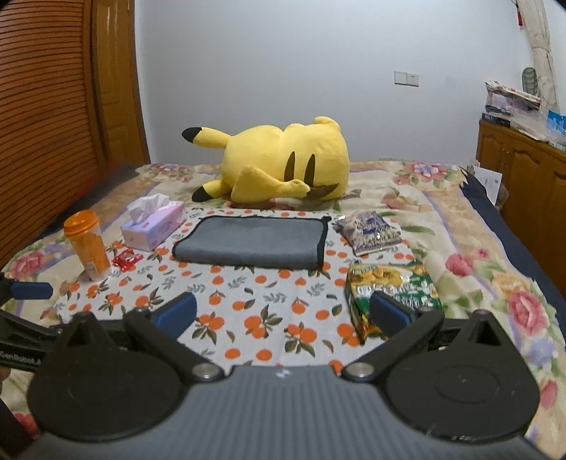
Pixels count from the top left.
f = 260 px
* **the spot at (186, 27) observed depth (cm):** 139.0
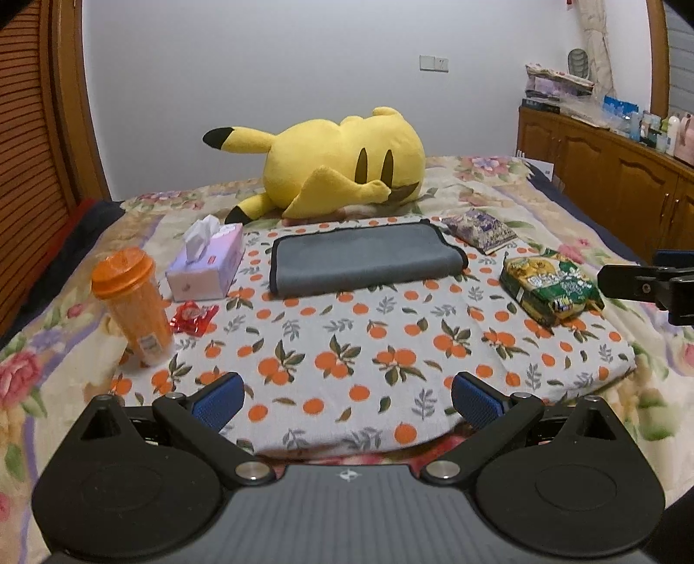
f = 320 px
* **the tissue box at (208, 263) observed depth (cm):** 43.5
